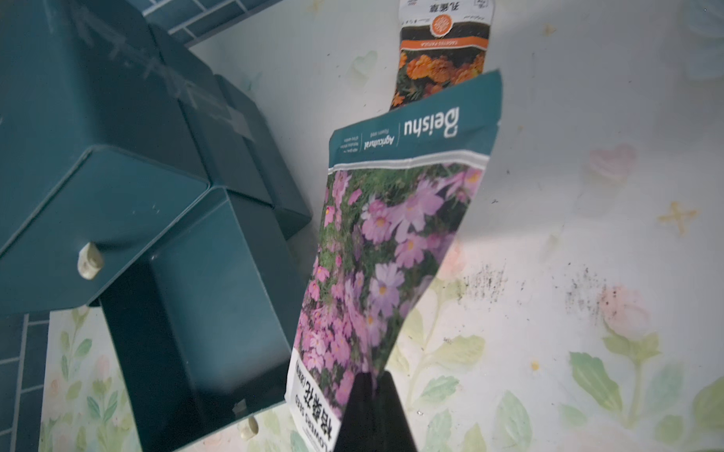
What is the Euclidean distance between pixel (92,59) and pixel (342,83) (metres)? Measured in 3D, the distance from pixel (92,59) to pixel (342,83) is 0.259 m.
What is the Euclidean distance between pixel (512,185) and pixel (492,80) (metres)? Measured in 3D, the distance from pixel (512,185) to pixel (492,80) is 0.239 m.
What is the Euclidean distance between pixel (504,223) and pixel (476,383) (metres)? Measured in 3D, the distance from pixel (504,223) to pixel (476,383) is 0.156 m.
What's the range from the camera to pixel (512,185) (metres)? Pixel (512,185) has a depth from the camera of 0.278 m.
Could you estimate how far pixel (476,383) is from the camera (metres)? Pixel (476,383) has a depth from the camera of 0.265 m.
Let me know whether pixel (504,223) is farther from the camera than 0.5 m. nope
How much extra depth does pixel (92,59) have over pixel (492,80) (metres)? The depth gap between pixel (492,80) and the farther pixel (92,59) is 0.099 m.
